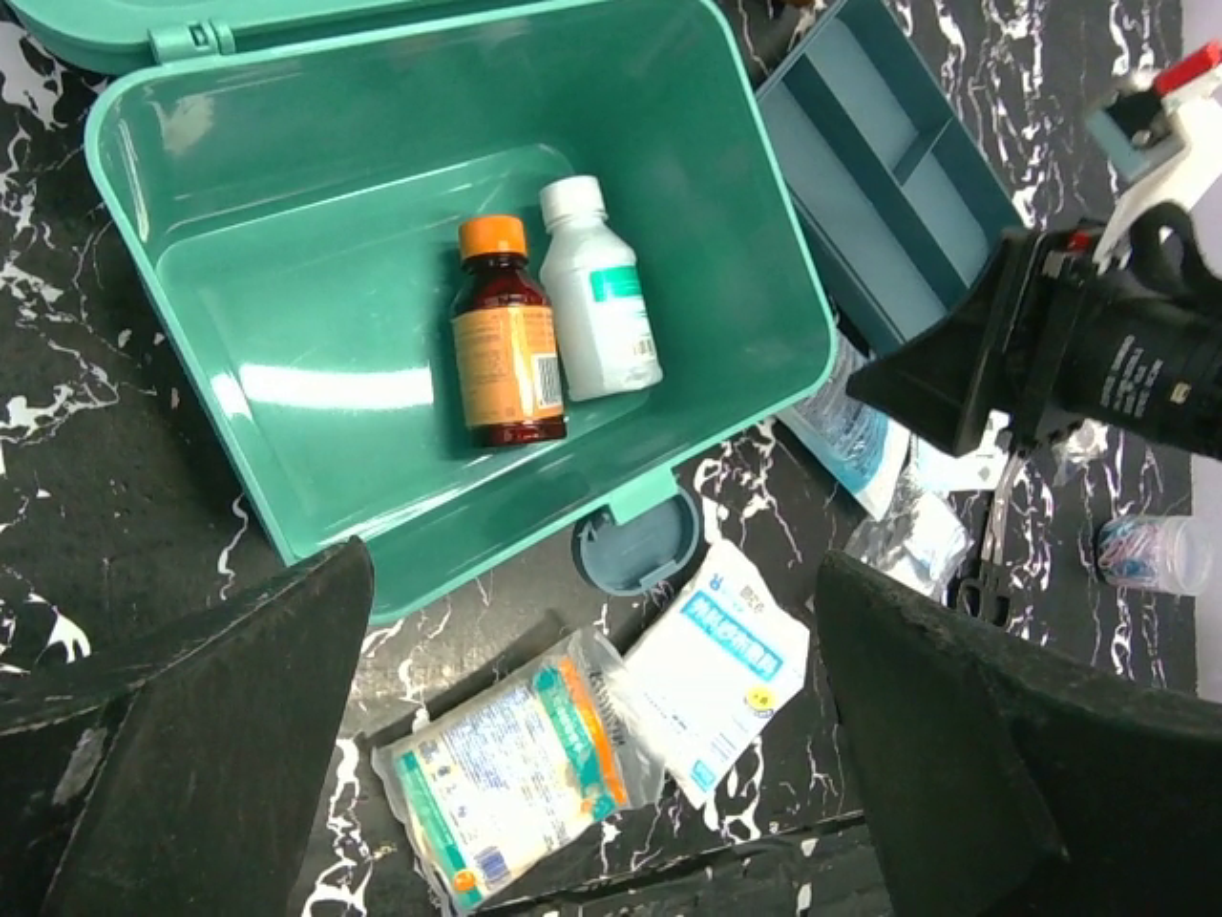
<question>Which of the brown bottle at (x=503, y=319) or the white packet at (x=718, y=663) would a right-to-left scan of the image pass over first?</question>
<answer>The white packet.</answer>
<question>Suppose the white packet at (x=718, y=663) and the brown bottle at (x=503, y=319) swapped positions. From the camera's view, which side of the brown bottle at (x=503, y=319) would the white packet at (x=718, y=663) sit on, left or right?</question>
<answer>Left.</answer>
